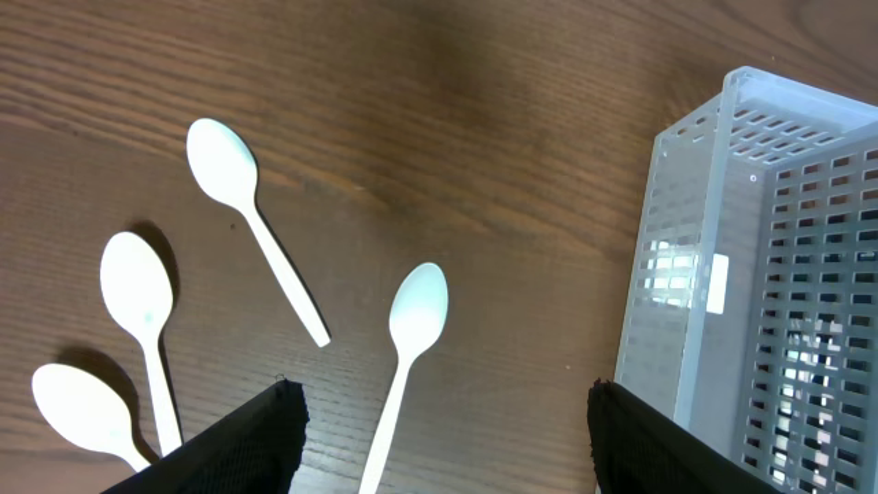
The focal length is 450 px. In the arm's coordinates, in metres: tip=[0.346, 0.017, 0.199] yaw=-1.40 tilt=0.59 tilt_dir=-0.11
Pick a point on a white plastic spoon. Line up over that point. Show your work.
White plastic spoon: pixel (419, 309)
Going straight down, the gripper lands at: (385, 329)
Gap right in the picture ≈ 0.023 m
Gap up in the picture ≈ 0.013 m
Picture right, in the arm's axes = (cos(yaw), sin(yaw)) = (cos(-1.40), sin(-1.40)) = (0.170, -0.985)
Picture up, in the arm's axes = (-sin(yaw), cos(yaw)) = (0.985, 0.170)
Move = gap right × picture right + gap up × picture up = 0.023 × (0.170, -0.985) + 0.013 × (0.985, 0.170) = (0.017, -0.020) m
Goal = tip + move = (0.346, 0.017) + (0.017, -0.020) = (0.363, -0.003) m
Distance to move = √(0.017² + (-0.020)²) = 0.026 m
Lined up already (within 0.02 m)? 0.026 ≥ 0.02, so no
